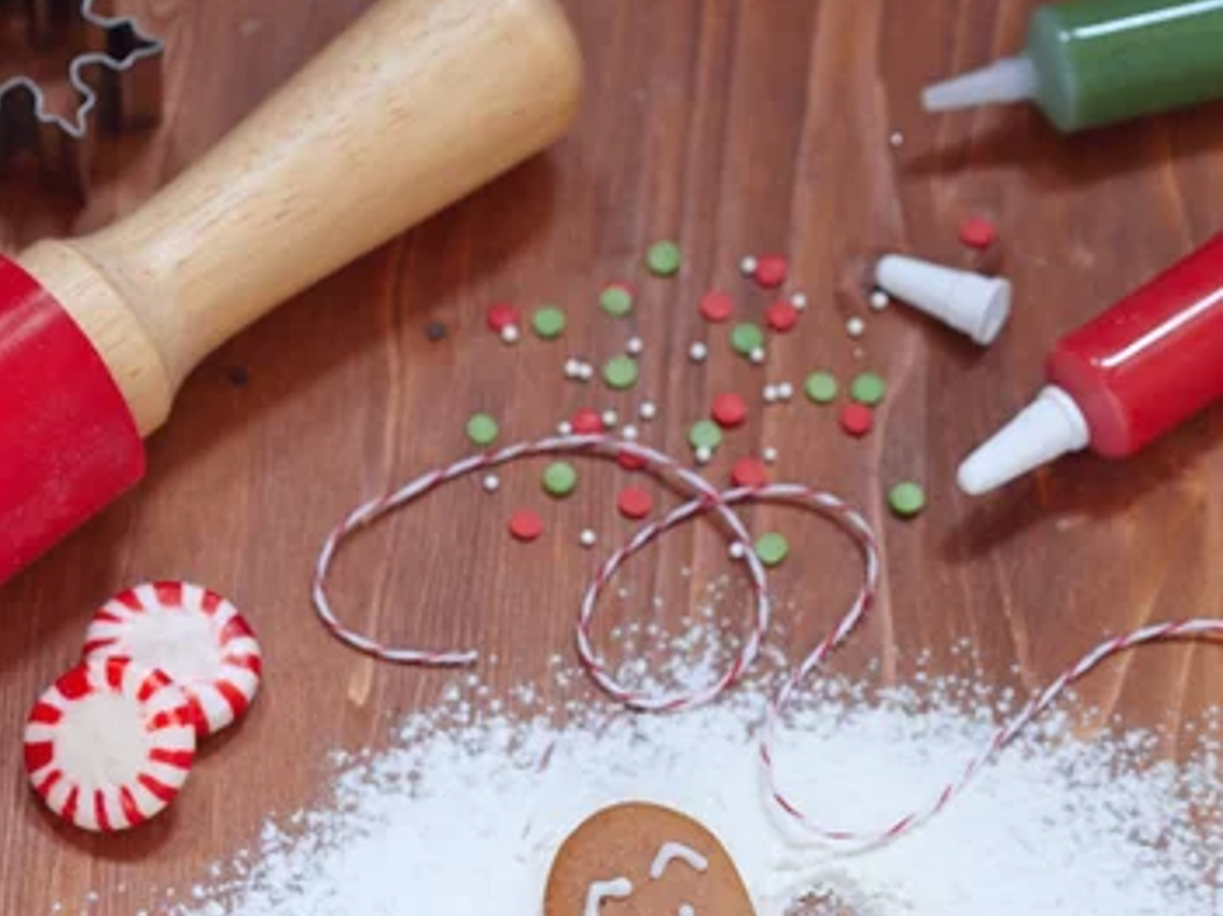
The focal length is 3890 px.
0.8 meters — is the striped peppermint candy at [186, 646] closer than that to the camera? (Y/N)

Y

How far away does the snowflake cookie cutter at [43, 29] sit from the point where this was shot?

0.614 meters

How far from the camera would you say the tube cap at [949, 294] is?

0.608 meters

What's the depth to the wooden rolling pin handle?

0.584 meters

What's the distance from my viewpoint to pixel [939, 40]?

0.629 meters

Pixel [977, 851] — depth?

0.596 meters

Range to pixel [40, 471]?

0.571 meters

